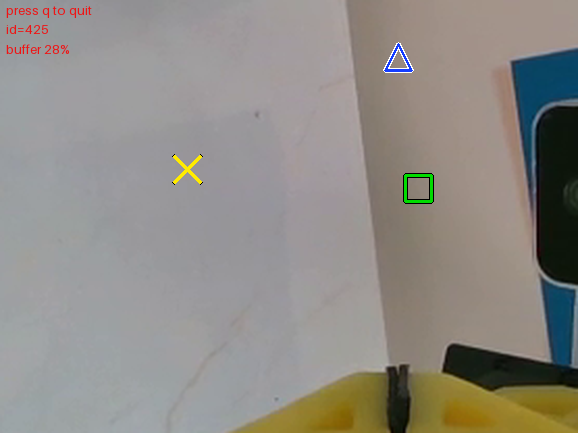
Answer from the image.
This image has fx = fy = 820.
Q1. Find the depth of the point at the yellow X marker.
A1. I'd say 50.4 cm.

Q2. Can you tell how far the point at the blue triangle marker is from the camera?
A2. Its depth is about 73.6 cm.

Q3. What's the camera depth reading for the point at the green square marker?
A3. Estimated at 73.3 cm.

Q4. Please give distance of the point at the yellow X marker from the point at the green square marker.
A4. About 29.0 cm.

